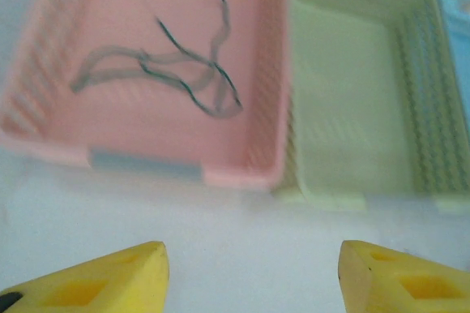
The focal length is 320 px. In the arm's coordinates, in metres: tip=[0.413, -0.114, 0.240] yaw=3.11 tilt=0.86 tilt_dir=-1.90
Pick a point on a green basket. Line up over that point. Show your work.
Green basket: at (353, 90)
Going straight down, the gripper lands at: (175, 259)
Error right in the picture ≈ 0.211 m
Error up in the picture ≈ 0.204 m
Picture right, in the arm's axes = (cos(yaw), sin(yaw)) = (cos(3.11), sin(3.11)) = (-1.000, 0.032)
Picture up, in the arm's axes = (-sin(yaw), cos(yaw)) = (-0.032, -1.000)
Move = error right × picture right + error up × picture up = 0.211 × (-1.000, 0.032) + 0.204 × (-0.032, -1.000) = (-0.218, -0.197) m
Goal = tip + move = (0.413, -0.114) + (-0.218, -0.197) = (0.195, -0.311) m
Length of the move = √((-0.218)² + (-0.197)²) = 0.294 m
Lined up to begin with (within 0.02 m)? 0.294 ≥ 0.02, so no
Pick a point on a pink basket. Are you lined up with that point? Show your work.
Pink basket: at (264, 90)
Going straight down, the gripper lands at: (175, 259)
Error right in the picture ≈ 0.073 m
Error up in the picture ≈ 0.162 m
Picture right, in the arm's axes = (cos(yaw), sin(yaw)) = (cos(3.11), sin(3.11)) = (-1.000, 0.032)
Picture up, in the arm's axes = (-sin(yaw), cos(yaw)) = (-0.032, -1.000)
Move = error right × picture right + error up × picture up = 0.073 × (-1.000, 0.032) + 0.162 × (-0.032, -1.000) = (-0.078, -0.160) m
Goal = tip + move = (0.413, -0.114) + (-0.078, -0.160) = (0.335, -0.274) m
Length of the move = √((-0.078)² + (-0.160)²) = 0.178 m
Lined up (within 0.02 m)? 0.178 ≥ 0.02, so no
